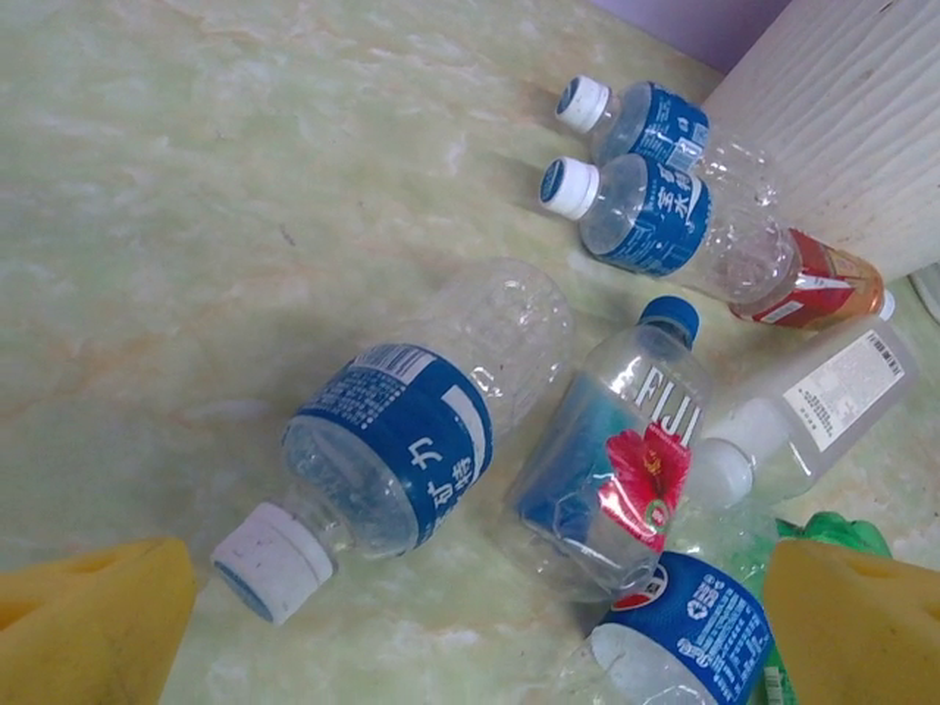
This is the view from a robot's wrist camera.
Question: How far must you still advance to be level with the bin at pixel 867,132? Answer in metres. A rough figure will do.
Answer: The bin at pixel 867,132: 0.32 metres.

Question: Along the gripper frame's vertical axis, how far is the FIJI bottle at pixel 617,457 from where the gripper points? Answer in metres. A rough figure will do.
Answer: It's 0.07 metres down.

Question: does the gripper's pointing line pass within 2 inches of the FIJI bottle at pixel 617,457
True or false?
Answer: false

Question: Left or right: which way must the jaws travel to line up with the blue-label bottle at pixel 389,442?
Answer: The blue-label bottle at pixel 389,442? left.

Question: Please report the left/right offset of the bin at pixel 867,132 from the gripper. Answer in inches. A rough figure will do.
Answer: 10 inches right, more or less.

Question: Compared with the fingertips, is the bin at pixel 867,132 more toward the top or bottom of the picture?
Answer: The bin at pixel 867,132 is nearer the top of the picture than the fingertips.

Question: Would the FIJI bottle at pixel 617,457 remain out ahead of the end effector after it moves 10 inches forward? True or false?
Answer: false

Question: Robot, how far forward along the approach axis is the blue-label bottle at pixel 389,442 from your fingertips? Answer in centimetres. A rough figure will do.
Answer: 7 centimetres more.

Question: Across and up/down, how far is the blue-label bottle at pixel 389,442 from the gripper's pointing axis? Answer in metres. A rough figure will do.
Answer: Shift 0.03 metres left and 0.04 metres down.

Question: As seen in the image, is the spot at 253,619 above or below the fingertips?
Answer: In the image, the spot at 253,619 is below the fingertips.

